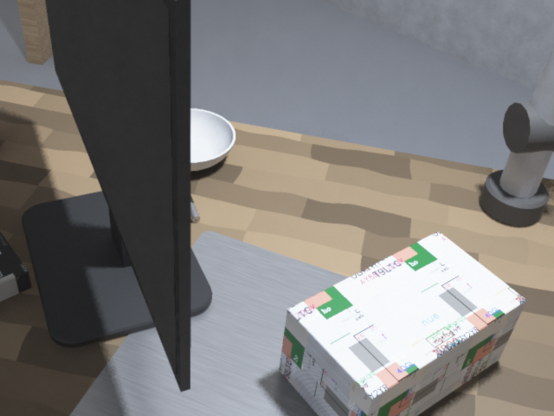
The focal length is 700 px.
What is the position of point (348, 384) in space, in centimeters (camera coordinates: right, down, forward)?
(5.9, 14.5, 57.6)

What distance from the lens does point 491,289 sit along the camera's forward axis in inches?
25.86

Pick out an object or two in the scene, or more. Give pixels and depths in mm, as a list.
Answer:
- monitor (137, 174): 507 mm
- box (398, 333): 607 mm

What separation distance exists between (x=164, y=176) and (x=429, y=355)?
29.4 centimetres

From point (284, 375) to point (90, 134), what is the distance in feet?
1.003

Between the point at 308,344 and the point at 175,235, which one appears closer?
the point at 175,235

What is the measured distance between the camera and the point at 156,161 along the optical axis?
438mm

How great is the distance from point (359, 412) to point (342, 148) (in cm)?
46.5

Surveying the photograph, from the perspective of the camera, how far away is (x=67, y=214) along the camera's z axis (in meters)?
0.804

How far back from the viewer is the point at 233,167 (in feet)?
3.006

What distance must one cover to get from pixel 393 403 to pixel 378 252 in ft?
0.829

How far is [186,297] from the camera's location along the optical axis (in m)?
0.467

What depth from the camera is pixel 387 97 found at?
9.259ft

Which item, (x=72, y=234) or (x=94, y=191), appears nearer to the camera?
(x=72, y=234)

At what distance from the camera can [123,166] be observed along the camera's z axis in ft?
1.821

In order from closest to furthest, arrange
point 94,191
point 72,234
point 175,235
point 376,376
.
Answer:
point 175,235 → point 376,376 → point 72,234 → point 94,191

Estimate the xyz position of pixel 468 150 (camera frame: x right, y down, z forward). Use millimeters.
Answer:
(701, -211, 2581)

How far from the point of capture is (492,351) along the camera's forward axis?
677 mm
